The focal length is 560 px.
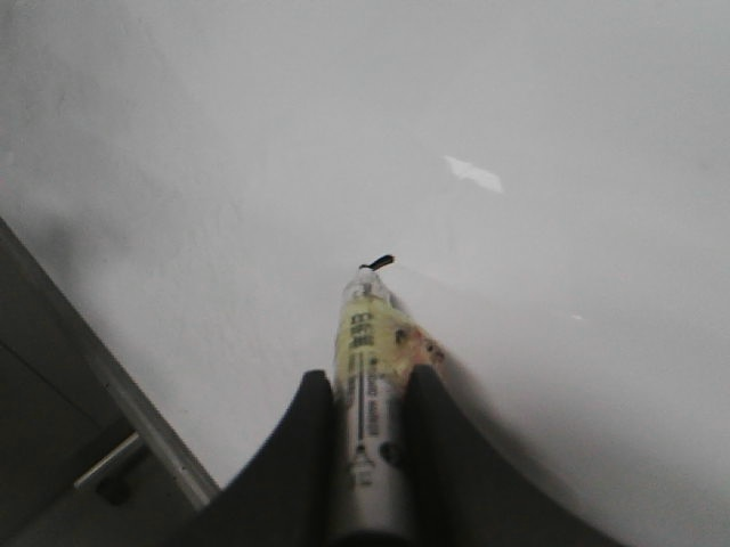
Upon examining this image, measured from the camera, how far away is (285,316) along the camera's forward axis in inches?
9.15

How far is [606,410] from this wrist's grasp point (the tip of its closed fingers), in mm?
66

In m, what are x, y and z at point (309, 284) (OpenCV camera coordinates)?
(-0.024, 0.009, 0.222)

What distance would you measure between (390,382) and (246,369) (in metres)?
0.157

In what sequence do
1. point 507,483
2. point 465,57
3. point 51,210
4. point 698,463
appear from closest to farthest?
point 507,483 → point 698,463 → point 465,57 → point 51,210

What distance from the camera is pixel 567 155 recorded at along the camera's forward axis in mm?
149

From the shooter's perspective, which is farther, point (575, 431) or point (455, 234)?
point (455, 234)

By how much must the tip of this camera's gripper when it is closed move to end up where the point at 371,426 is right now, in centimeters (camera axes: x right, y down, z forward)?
(0.0, -0.4, -2.2)

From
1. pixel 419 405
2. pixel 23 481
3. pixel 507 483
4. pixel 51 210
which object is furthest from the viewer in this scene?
pixel 23 481

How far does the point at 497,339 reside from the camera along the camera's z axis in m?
0.164

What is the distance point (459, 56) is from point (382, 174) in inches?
1.79

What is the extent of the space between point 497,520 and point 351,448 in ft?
0.105

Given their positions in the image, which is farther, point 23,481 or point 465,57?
point 23,481

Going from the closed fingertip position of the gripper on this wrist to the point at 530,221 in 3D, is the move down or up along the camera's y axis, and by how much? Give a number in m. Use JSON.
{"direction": "up", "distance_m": 0.043}

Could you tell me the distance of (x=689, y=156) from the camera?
129mm

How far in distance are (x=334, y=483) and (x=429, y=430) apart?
0.017 meters

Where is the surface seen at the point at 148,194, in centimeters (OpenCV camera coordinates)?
(-12.4, -3.8, 31.6)

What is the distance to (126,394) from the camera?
324mm

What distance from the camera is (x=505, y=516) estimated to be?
0.066 metres

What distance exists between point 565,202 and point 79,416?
1.316m

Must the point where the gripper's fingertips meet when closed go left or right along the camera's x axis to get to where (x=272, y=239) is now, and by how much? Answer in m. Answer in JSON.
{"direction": "left", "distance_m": 0.042}

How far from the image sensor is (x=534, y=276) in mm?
156

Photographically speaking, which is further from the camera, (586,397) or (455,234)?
(455,234)

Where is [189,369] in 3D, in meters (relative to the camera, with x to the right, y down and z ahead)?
(-0.092, 0.055, 0.286)

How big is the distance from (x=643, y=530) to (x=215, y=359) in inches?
7.68

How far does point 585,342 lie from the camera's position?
0.481ft

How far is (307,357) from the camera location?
0.224 m
